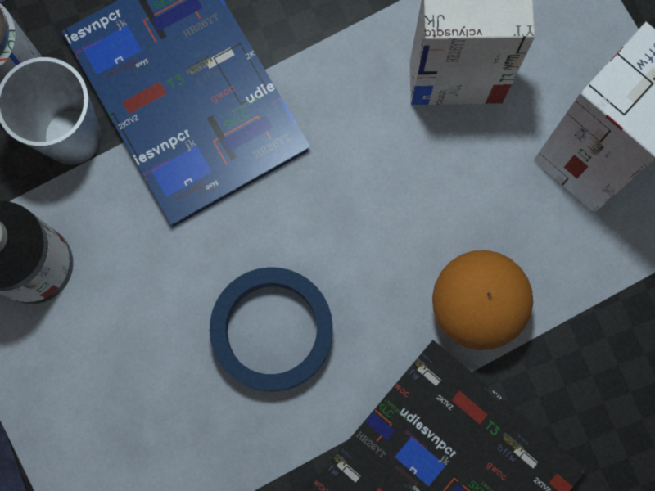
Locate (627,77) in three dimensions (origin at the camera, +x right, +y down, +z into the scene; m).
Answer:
(0.211, -0.118, 0.800)

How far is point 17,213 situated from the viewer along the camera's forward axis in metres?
0.873

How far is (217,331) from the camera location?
94.2 centimetres

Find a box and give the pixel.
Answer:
(468,50)

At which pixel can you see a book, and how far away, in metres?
(186, 99), 0.989 metres

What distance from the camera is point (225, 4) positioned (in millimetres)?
1004

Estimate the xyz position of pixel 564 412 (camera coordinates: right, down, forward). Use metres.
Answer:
(0.199, 0.140, 0.953)

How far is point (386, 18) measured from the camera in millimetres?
1013

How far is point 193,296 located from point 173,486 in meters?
0.160

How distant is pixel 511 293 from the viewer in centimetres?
89.7

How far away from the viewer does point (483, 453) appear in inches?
36.75

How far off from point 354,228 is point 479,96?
0.512 ft

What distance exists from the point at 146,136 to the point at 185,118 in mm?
37

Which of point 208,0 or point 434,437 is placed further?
point 208,0

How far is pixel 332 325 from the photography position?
0.943m

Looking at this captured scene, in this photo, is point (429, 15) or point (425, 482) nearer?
point (429, 15)

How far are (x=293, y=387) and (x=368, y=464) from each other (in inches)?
3.53

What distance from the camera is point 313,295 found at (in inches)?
37.28

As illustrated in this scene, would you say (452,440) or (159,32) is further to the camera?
(159,32)
